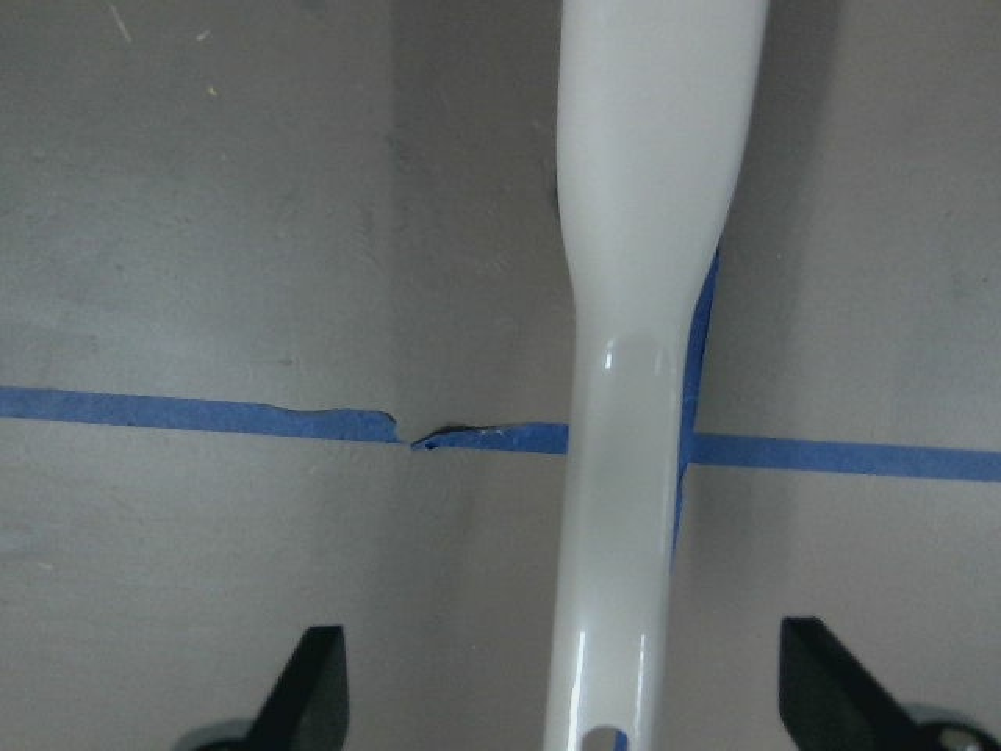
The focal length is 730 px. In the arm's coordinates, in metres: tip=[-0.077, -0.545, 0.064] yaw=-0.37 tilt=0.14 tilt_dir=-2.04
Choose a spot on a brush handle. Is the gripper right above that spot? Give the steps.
Brush handle: at (659, 74)
Going straight down, the gripper lands at: (558, 639)
Gap right in the image ≈ 0.020 m
Gap up in the image ≈ 0.118 m
Image right, in the arm's axes = (cos(yaw), sin(yaw)) = (cos(-0.37), sin(-0.37)) = (0.932, -0.362)
Image up, in the arm's axes = (-sin(yaw), cos(yaw)) = (0.362, 0.932)
Move = gap right × image right + gap up × image up = 0.020 × (0.932, -0.362) + 0.118 × (0.362, 0.932) = (0.061, 0.103) m
Goal = tip + move = (-0.077, -0.545) + (0.061, 0.103) = (-0.016, -0.442) m
Distance to move = √(0.061² + 0.103²) = 0.120 m
Lined up (within 0.02 m)? 0.120 ≥ 0.02, so no
